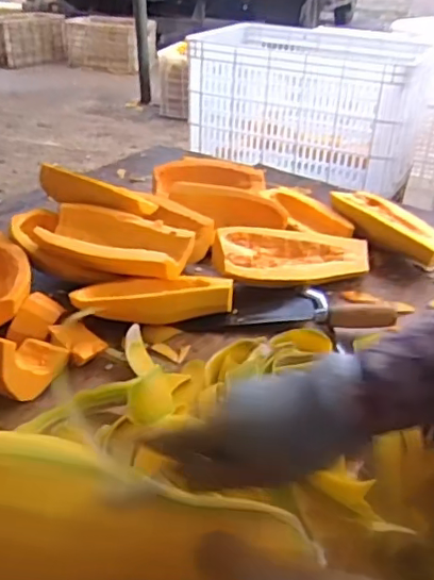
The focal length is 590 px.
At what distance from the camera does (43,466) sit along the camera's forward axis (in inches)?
16.16

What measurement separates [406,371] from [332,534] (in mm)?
203

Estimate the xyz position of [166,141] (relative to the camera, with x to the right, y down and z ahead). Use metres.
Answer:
(-0.231, -0.679, 2.701)

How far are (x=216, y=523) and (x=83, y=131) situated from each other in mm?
2594

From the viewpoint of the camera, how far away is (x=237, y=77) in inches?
54.67

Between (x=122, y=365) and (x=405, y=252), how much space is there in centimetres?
48.1

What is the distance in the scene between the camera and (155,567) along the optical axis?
0.399m

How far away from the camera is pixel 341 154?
1.340 meters

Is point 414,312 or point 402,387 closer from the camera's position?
point 402,387

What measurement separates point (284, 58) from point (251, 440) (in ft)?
3.801

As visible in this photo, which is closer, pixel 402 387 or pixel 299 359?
pixel 402 387

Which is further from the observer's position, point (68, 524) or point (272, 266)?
point (272, 266)

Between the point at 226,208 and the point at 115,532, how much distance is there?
25.28 inches

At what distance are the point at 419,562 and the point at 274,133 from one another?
1.045 meters

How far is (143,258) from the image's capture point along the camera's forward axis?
0.773 meters

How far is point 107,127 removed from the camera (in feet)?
9.228

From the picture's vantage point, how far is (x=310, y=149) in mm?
1374

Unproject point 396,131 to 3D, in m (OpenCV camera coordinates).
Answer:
(0.381, -0.337, 1.272)

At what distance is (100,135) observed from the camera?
2716mm

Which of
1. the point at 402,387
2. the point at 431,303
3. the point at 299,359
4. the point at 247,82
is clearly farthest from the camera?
the point at 247,82

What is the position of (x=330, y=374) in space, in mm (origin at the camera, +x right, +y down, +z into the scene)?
(74, 55, 386)

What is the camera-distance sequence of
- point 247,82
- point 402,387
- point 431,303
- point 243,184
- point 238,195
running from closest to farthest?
1. point 402,387
2. point 431,303
3. point 238,195
4. point 243,184
5. point 247,82

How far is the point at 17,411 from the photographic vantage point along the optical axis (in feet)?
2.067
